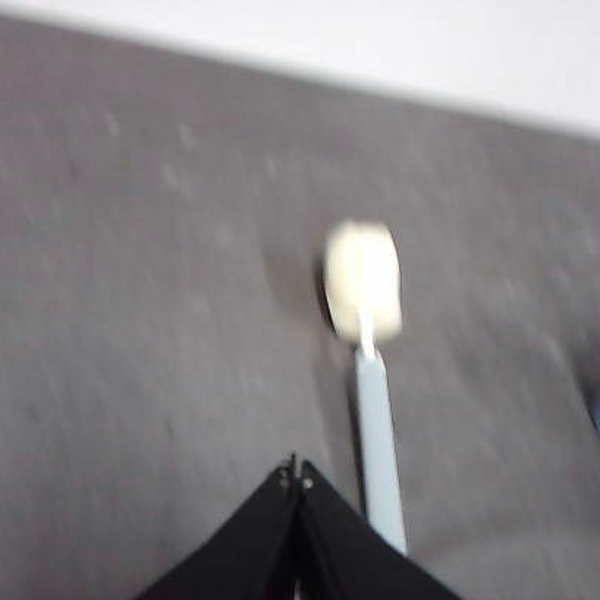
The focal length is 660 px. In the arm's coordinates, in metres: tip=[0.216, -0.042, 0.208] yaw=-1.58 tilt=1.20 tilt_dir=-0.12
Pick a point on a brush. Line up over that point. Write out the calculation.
Brush: pixel (373, 377)
Spot straight below the gripper: below the image
Offset right in the image ≈ 0.099 m
Offset up in the image ≈ 0.218 m
Image right, in the arm's axes = (cos(yaw), sin(yaw)) = (cos(-1.58), sin(-1.58)) = (-0.009, -1.000)
Image up, in the arm's axes = (-sin(yaw), cos(yaw)) = (1.000, -0.009)
Move = offset right × image right + offset up × image up = 0.099 × (-0.009, -1.000) + 0.218 × (1.000, -0.009) = (0.217, -0.101) m
New position = tip + move = (0.216, -0.042) + (0.217, -0.101) = (0.433, -0.143) m
Length of the move = √(0.217² + (-0.101)²) = 0.239 m
Lined up before moving (within 0.02 m)? 0.239 ≥ 0.02, so no
